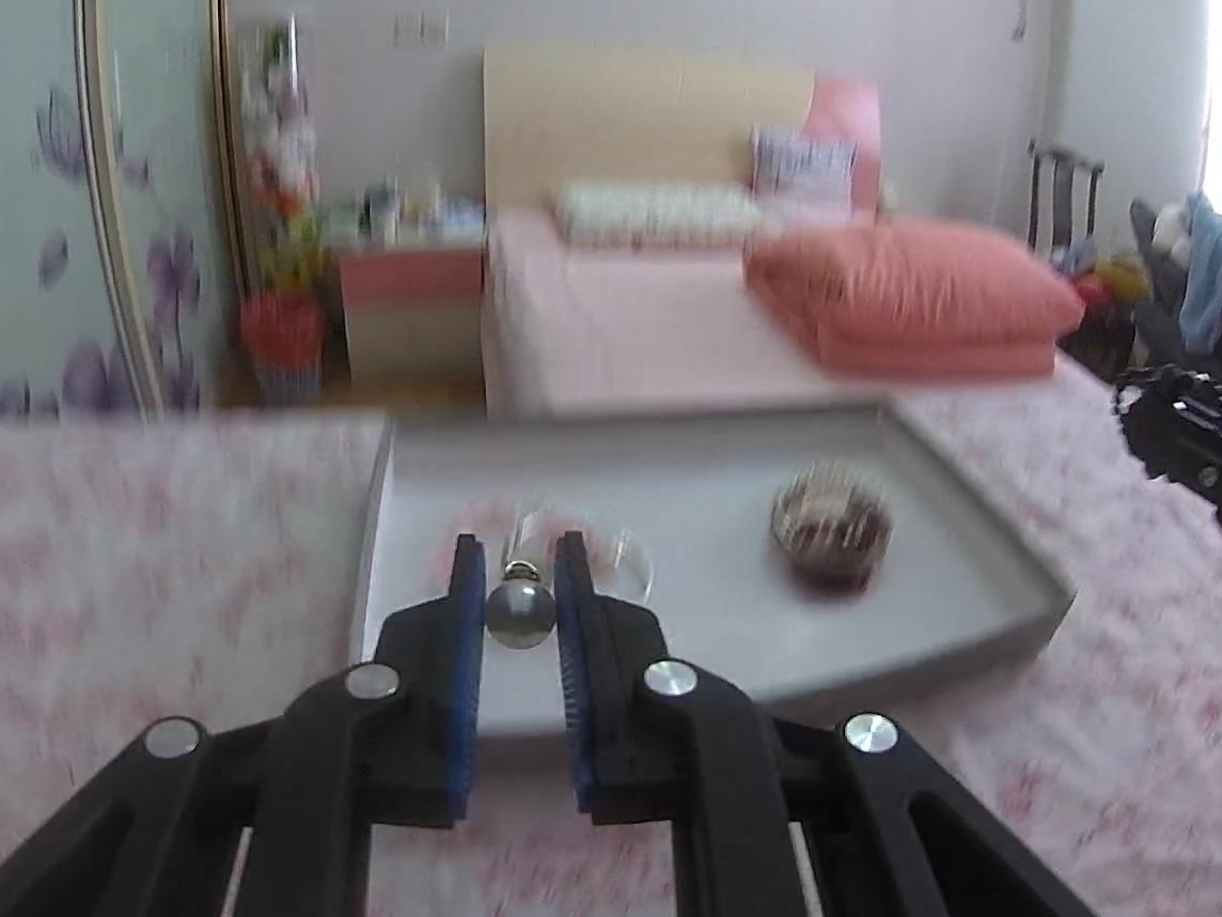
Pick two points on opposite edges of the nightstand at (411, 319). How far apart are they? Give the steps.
Physical size: about 45.5 cm
Endpoints: (409, 235), (413, 377)
Size in the image = sqrt((413 - 409)^2 + (377 - 235)^2) = 142 px
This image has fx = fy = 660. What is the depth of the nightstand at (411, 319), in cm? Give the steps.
Distance from the camera = focal length * physical size / size in the image = 660 * 45.5 / 142 = 211.5 cm
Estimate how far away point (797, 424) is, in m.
0.396
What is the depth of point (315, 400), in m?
1.982
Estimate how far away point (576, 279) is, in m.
1.621
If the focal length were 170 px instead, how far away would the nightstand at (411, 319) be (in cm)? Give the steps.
Distance from the camera = focal length * physical size / size in the image = 170 * 45.5 / 142 = 54.5 cm
